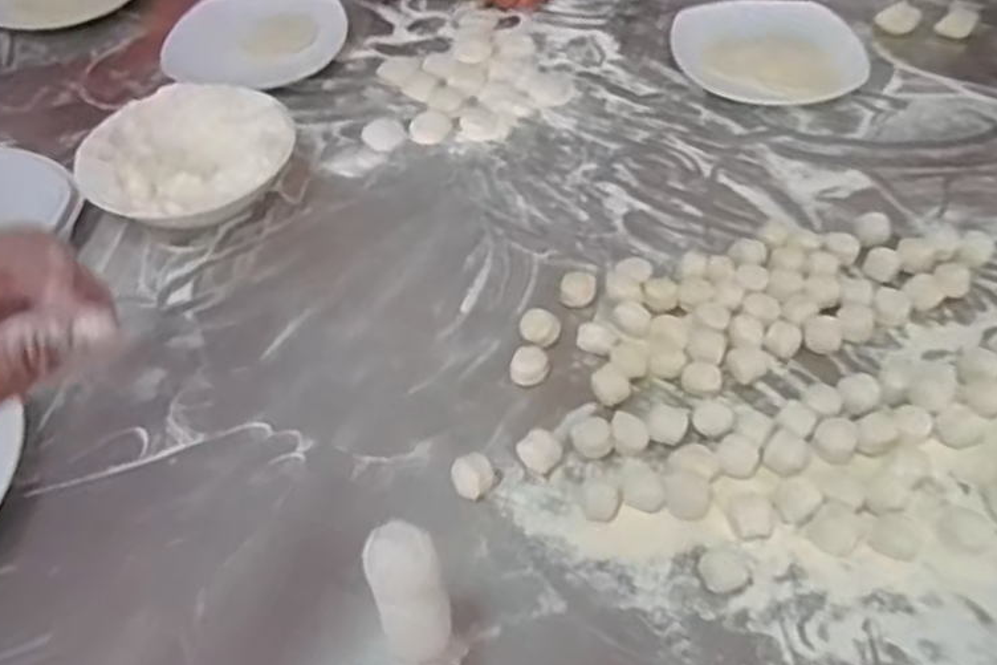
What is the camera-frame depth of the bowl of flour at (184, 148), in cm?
74.1
